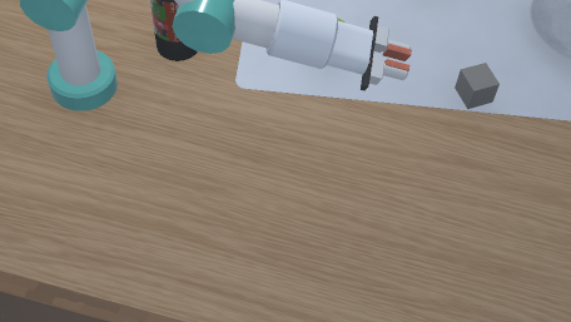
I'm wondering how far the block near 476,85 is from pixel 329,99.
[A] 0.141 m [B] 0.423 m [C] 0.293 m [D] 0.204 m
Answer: [D] 0.204 m
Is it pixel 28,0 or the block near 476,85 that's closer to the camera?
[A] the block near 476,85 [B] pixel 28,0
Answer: [B] pixel 28,0
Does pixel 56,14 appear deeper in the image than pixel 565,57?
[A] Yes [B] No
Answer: [B] No
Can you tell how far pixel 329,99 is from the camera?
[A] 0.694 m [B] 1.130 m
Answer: [B] 1.130 m
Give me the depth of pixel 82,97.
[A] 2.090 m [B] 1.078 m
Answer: [B] 1.078 m
